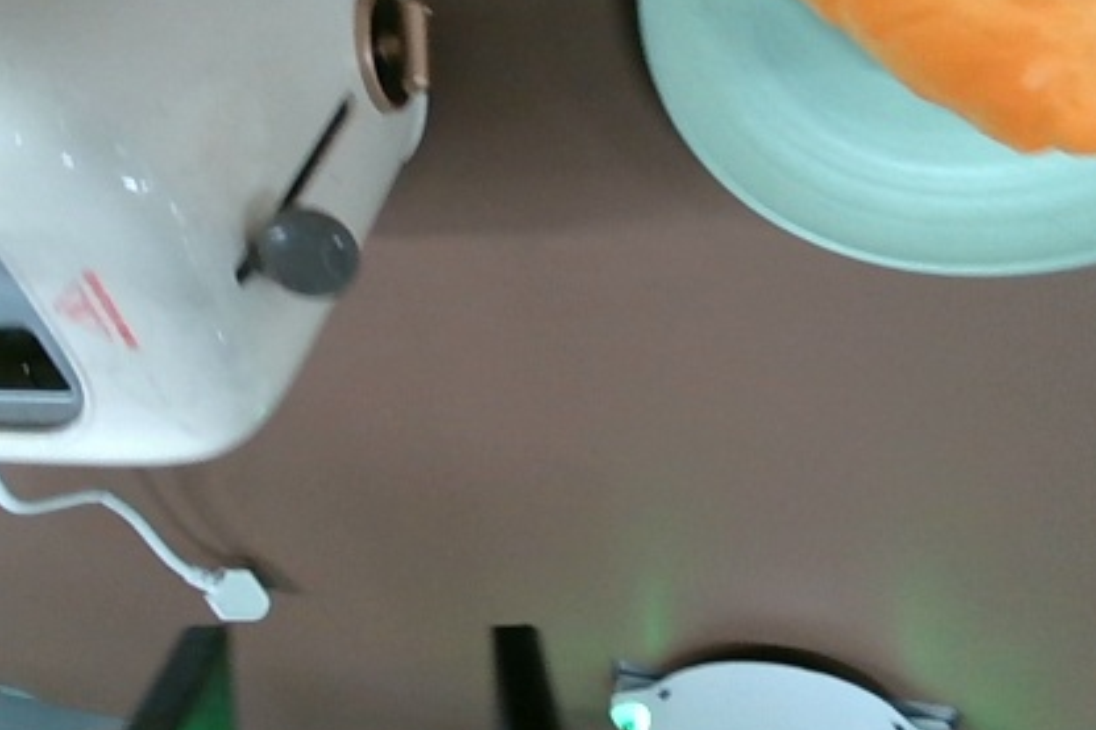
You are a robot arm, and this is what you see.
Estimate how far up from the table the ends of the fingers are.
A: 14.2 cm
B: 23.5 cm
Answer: B
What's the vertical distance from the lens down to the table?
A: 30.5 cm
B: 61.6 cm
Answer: A
